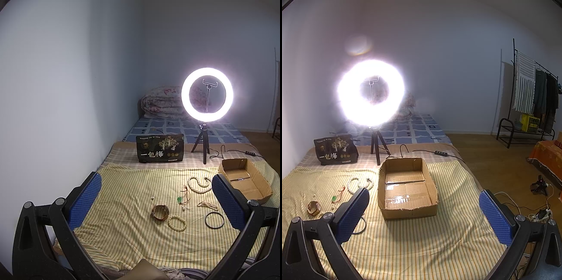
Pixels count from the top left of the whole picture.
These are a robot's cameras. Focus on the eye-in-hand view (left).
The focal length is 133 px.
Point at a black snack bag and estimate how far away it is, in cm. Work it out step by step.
Pixel: (160, 150)
Opposite edges: (136, 149), (184, 147)
Size in pixels = sqrt((184 - 136)**2 + (149 - 147)**2) = 48 px
Real size ~ 23.9 cm
Distance from the camera = focal length * real size / size in pixels = 133 * 23.9 / 48 = 66.2 cm
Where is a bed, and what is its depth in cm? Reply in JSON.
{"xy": [120, 206], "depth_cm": 42.3}
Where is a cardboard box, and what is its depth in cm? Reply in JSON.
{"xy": [246, 183], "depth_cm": 46.9}
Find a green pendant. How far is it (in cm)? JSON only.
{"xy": [179, 200], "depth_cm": 44.8}
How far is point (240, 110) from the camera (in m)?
1.769
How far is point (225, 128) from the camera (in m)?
1.159
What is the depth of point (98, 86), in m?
0.612
